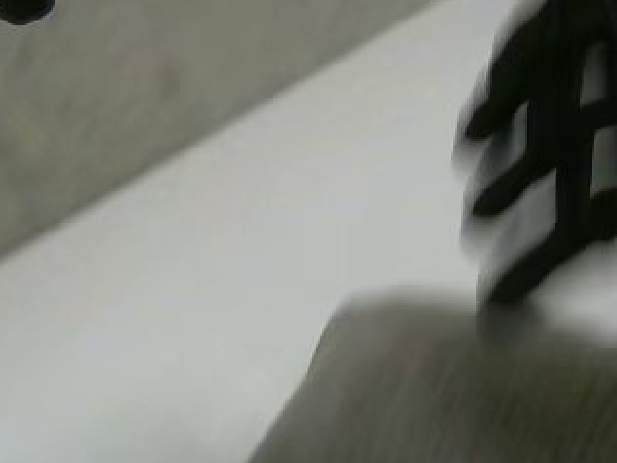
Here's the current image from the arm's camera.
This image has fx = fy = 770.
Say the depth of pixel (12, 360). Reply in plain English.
Pixel (12, 360) has a depth from the camera of 49.6 cm.
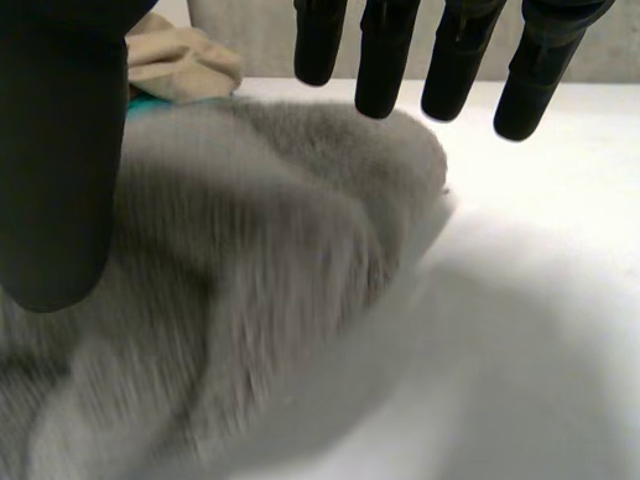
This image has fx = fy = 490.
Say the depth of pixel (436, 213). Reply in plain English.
Pixel (436, 213) has a depth from the camera of 25.6 cm.
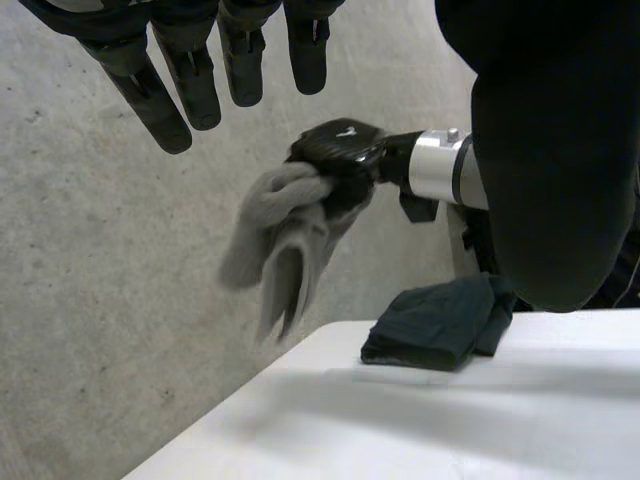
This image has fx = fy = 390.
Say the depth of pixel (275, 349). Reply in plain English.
Pixel (275, 349) has a depth from the camera of 84.9 cm.
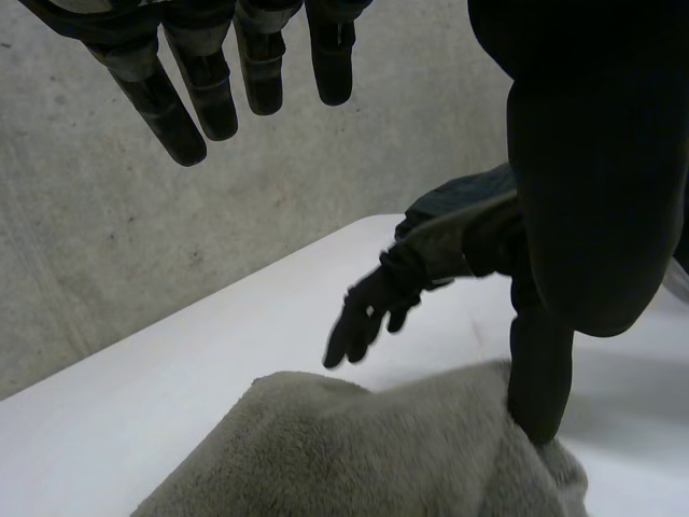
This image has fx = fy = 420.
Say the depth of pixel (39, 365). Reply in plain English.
Pixel (39, 365) has a depth from the camera of 57.1 cm.
